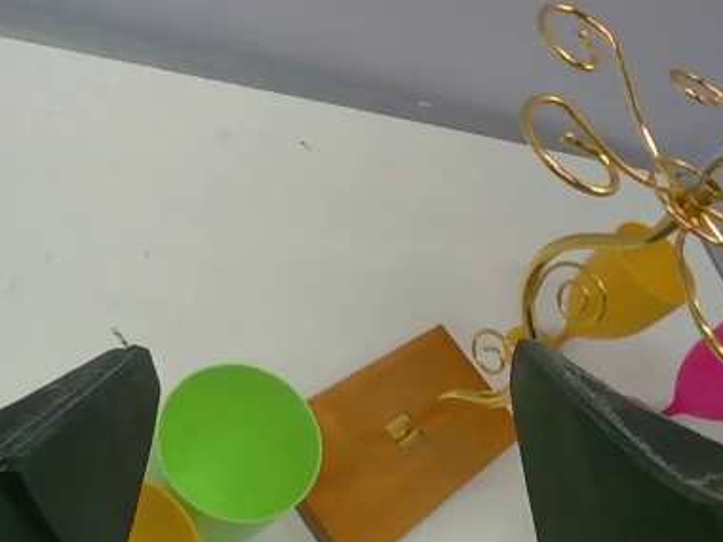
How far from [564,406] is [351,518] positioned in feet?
1.466

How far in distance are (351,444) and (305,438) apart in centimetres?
18.0

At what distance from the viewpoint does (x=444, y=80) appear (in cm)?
86.4

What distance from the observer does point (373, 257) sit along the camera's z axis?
70.5 cm

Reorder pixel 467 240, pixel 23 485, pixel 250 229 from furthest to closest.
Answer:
pixel 467 240, pixel 250 229, pixel 23 485

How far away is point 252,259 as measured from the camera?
640 millimetres

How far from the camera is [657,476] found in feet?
0.257

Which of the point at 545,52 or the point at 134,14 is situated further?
the point at 545,52

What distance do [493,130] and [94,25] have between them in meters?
0.479

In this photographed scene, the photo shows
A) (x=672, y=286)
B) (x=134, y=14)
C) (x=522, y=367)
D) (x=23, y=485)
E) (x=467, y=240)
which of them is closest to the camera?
(x=23, y=485)

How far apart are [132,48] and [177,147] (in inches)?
5.26

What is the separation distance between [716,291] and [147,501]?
0.827 metres

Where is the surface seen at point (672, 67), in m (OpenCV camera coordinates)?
(0.383, -0.251, 0.913)

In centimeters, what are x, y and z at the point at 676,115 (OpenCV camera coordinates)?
(42.2, -20.9, 99.3)

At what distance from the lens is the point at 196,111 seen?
0.711 meters

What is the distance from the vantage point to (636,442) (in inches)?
3.53

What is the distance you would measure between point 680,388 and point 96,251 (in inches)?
20.31

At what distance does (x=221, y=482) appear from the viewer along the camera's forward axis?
0.431m

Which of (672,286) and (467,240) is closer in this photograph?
(672,286)

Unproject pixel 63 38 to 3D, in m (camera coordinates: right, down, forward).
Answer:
(-0.281, -0.219, 0.697)

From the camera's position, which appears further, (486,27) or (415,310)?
(486,27)

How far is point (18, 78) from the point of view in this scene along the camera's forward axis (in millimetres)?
637

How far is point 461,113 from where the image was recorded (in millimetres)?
906
